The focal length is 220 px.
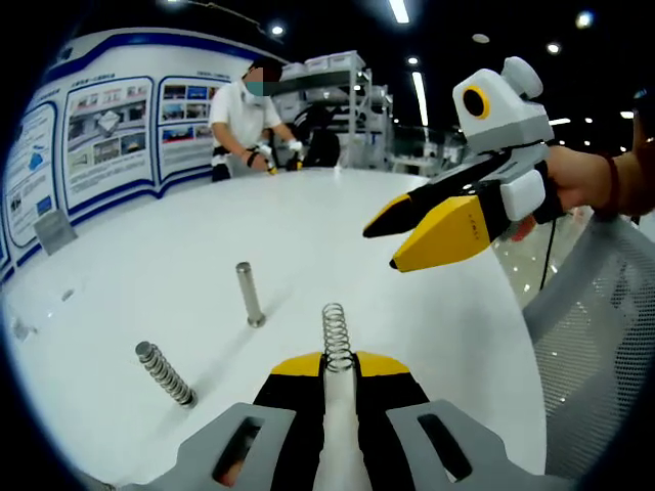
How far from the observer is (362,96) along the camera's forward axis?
265.1 cm

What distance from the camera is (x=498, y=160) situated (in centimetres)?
12.0

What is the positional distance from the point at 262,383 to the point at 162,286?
7.64 inches

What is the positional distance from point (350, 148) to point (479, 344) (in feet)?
6.946

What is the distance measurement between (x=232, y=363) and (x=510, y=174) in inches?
8.43

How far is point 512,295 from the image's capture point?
0.201m

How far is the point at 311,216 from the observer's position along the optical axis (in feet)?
1.485

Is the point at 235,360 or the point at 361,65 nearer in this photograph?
the point at 235,360

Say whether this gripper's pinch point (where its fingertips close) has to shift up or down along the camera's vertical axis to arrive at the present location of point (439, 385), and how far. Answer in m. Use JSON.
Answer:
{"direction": "down", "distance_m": 0.037}

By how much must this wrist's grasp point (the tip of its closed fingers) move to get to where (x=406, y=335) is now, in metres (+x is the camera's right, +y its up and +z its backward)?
(0.059, -0.013, -0.051)

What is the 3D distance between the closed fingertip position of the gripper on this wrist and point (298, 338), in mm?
61

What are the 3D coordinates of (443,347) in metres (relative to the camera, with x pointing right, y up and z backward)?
(0.092, -0.080, -0.151)

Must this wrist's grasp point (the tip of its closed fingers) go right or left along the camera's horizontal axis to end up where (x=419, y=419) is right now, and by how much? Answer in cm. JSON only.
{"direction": "right", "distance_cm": 2.4}

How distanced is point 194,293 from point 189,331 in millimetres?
62

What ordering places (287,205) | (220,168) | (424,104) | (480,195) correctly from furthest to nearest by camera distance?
(424,104), (220,168), (287,205), (480,195)

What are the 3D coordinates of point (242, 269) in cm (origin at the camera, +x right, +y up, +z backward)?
(-6.8, -1.4, -15.1)

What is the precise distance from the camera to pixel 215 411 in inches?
3.82

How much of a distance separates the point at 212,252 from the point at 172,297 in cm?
11.4

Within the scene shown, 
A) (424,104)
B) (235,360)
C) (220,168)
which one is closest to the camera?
(235,360)

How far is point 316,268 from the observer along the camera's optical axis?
265 mm

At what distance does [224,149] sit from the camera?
1.186m

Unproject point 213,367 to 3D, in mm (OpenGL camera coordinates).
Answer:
(-91, -89, -129)

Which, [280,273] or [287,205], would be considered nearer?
[280,273]

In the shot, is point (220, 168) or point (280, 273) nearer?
point (280, 273)

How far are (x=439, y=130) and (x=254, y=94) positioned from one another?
14.988 ft

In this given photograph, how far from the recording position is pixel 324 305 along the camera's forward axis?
20.3 centimetres

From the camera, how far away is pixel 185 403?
0.093 meters
